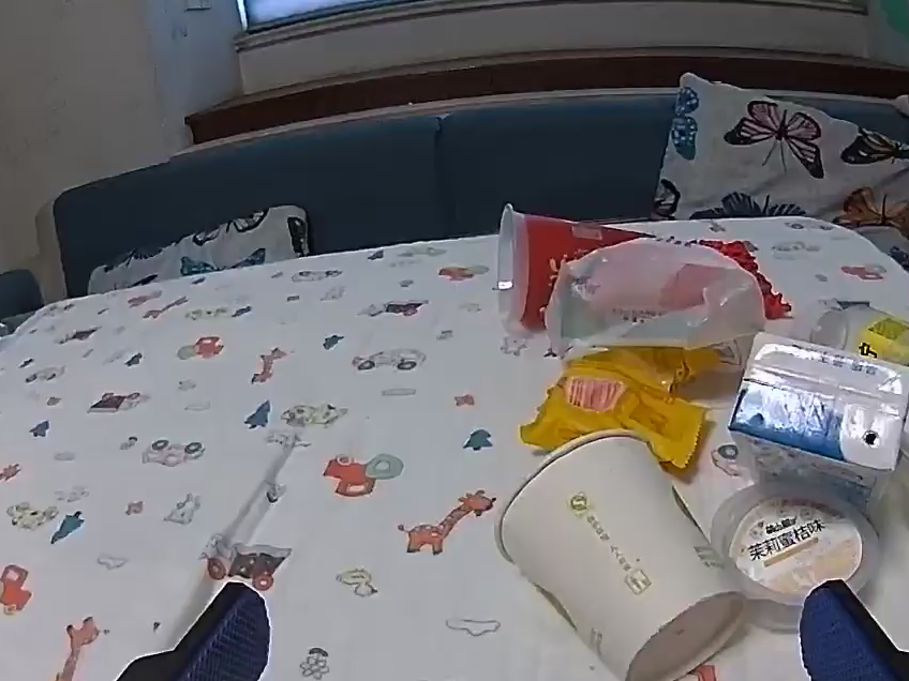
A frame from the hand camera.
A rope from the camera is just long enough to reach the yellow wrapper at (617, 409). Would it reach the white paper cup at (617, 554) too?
yes
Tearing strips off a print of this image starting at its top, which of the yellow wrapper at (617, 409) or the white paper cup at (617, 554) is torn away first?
the yellow wrapper
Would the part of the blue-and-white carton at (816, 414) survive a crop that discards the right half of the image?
no
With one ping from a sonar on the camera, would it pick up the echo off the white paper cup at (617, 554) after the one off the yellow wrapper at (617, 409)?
no
